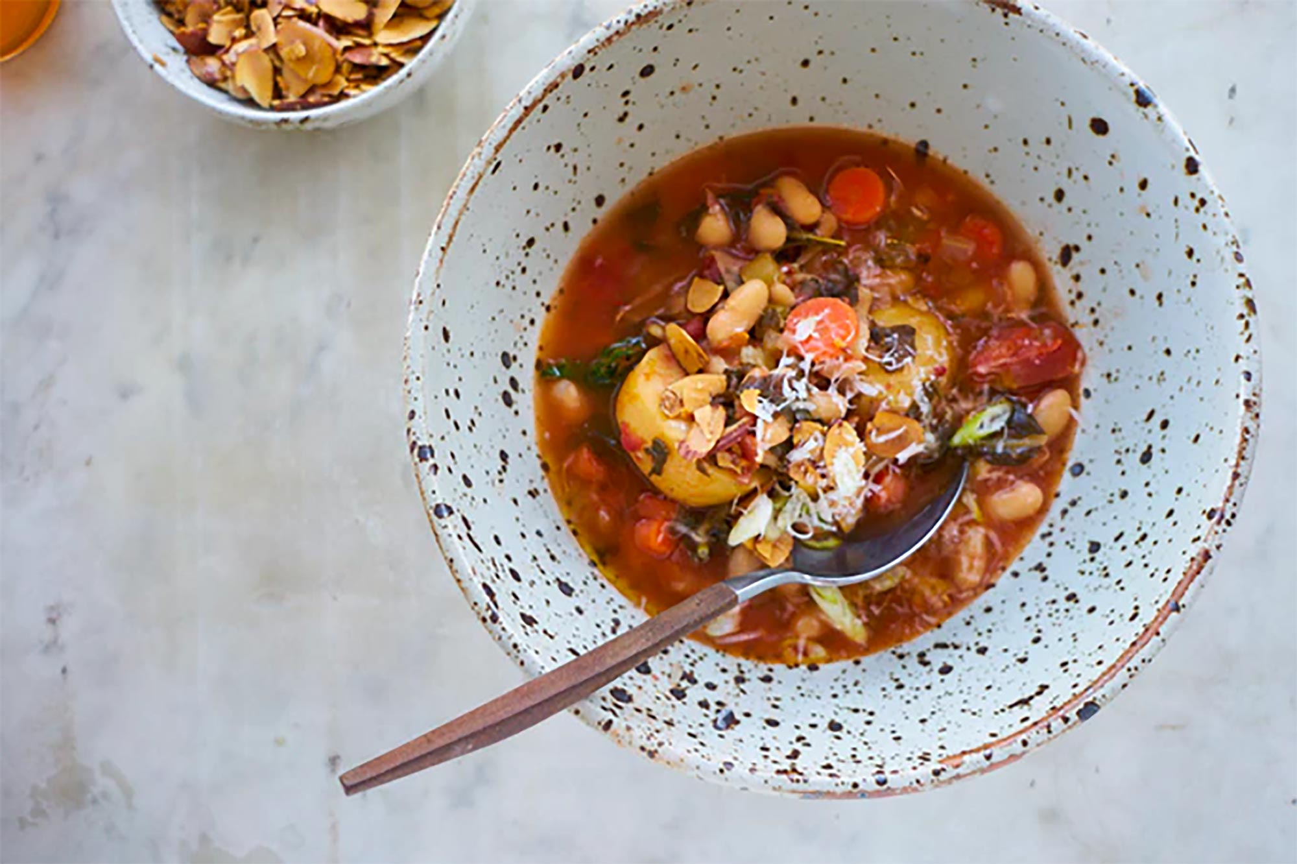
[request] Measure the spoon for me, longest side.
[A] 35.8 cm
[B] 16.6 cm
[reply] [B] 16.6 cm
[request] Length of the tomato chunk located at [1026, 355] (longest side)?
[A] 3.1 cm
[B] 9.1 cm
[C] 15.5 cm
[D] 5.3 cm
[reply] [A] 3.1 cm
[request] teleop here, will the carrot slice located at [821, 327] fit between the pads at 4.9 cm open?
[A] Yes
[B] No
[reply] [A] Yes
